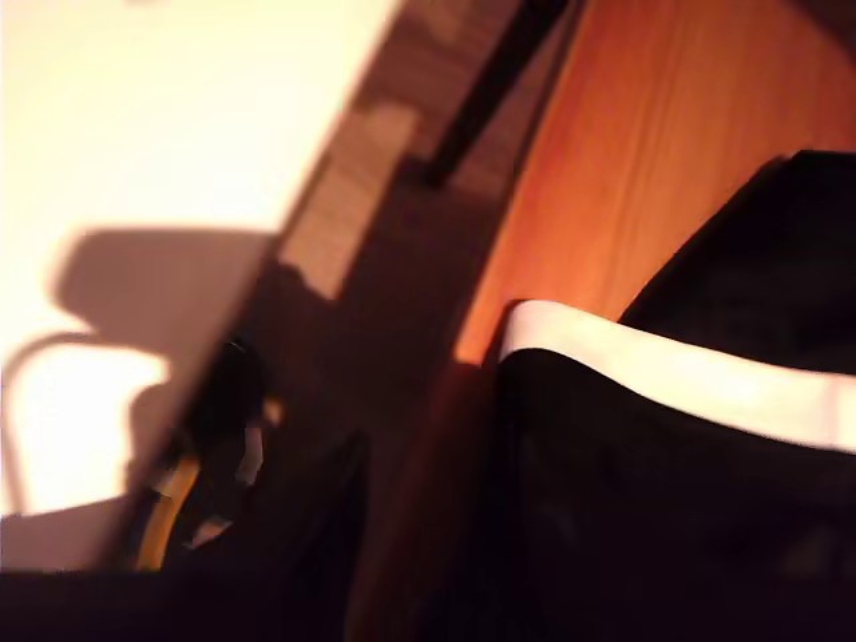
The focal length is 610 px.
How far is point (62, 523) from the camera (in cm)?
16.9
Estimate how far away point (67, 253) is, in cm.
18.6
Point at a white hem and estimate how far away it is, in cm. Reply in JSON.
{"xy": [669, 368], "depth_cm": 23.0}
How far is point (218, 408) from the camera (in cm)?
19.7
